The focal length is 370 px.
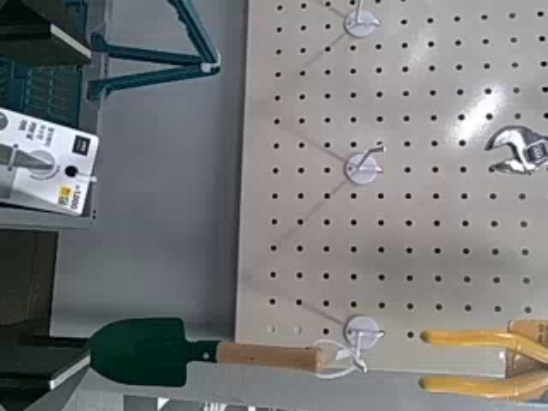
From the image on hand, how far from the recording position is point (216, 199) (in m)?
0.465

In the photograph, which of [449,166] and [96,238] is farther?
[96,238]

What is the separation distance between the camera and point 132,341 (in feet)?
1.057

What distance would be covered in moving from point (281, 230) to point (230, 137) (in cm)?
14.3

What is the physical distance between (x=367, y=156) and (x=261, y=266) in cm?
16.8

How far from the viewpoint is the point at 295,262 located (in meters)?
0.405

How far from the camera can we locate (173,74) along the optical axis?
33.0cm

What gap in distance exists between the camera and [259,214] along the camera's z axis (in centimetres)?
41.8

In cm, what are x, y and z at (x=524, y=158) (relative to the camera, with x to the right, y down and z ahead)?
(20.7, -3.9, 30.2)

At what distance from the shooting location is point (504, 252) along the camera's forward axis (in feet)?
1.240

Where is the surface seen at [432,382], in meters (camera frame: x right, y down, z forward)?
(0.127, 0.143, 0.294)

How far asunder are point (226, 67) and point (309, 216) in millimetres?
229

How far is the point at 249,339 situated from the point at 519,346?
0.250 metres

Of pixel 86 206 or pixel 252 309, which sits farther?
pixel 252 309

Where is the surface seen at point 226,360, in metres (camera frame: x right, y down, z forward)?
(-0.040, 0.131, 0.311)

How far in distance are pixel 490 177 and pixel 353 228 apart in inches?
6.05

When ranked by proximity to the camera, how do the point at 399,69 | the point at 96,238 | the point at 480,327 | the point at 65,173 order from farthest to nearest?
1. the point at 96,238
2. the point at 399,69
3. the point at 480,327
4. the point at 65,173

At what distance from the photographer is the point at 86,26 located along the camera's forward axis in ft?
1.156

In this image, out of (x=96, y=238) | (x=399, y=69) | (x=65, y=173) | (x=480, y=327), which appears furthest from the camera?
(x=96, y=238)

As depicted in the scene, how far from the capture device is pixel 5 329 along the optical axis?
0.423m

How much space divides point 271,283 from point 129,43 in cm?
38.1

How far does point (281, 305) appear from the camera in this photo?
401 millimetres

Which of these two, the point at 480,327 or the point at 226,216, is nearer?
the point at 480,327
